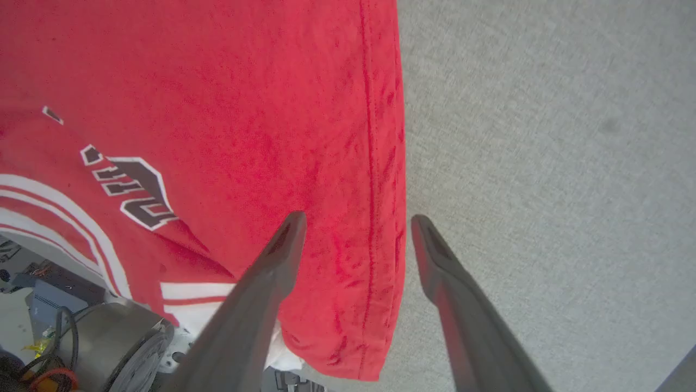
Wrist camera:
how far away is the spot at [607, 241] from the camera in this shot
I need it in cm.
18.2

distance from camera to the spot at [454, 340] (cm)?
6.9

For the log: distance between the spot at [478, 157] and the spot at [228, 269] (cm)?
17.3

In this photo, does the spot at [586, 314] lie less than 10 cm from the point the shot was taken from?
no

i need the depth for the spot at [228, 269]
I need it in cm.
17.0

Along the viewing direction, how far away is the spot at [478, 157] (cm)?
16.8

